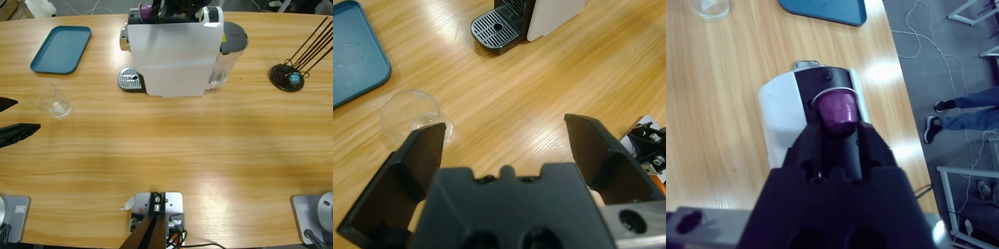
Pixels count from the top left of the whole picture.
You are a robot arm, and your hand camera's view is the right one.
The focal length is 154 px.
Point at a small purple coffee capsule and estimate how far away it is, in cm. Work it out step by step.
Position in the image: (837, 107)
Edge pixels: (819, 112), (856, 111)
Span in pixels = √((856 - 819)² + (112 - 111)²) = 37 px
Physical span ≈ 2.9 cm
Distance from the camera = focal length × physical span / span in pixels = 154 × 2.9 / 37 = 12.1 cm
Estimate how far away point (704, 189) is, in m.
0.251
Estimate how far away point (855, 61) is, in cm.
40.4
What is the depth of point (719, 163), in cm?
26.3
